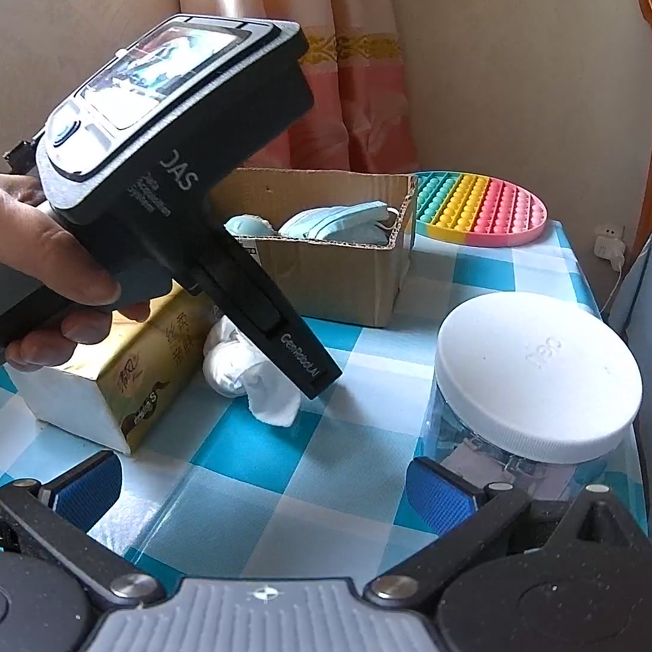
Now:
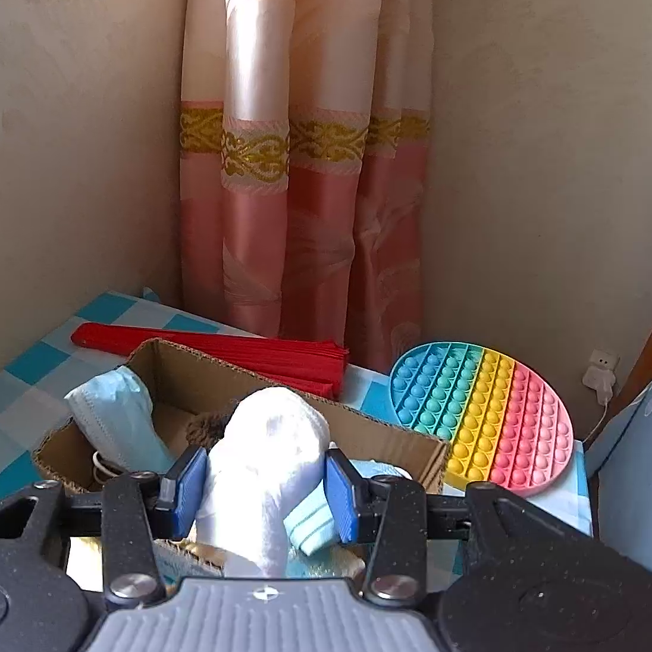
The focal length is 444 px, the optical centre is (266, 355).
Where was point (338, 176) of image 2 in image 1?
[318, 75]
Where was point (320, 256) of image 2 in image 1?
[319, 141]
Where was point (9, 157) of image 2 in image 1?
[66, 84]
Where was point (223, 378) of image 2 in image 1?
[247, 180]
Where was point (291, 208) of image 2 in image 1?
hidden
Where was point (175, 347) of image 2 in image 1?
hidden
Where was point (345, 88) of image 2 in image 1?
[309, 9]
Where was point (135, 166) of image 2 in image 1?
hidden
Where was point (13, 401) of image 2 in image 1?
hidden
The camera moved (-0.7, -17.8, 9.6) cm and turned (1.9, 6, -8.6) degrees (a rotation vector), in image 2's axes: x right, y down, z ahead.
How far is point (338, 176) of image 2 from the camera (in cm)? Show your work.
In image 1: (318, 75)
Lens distortion: too large to triangulate
Depth ~ 50.3 cm
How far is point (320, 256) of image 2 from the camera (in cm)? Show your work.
In image 1: (319, 141)
Lens distortion: too large to triangulate
Depth ~ 56.8 cm
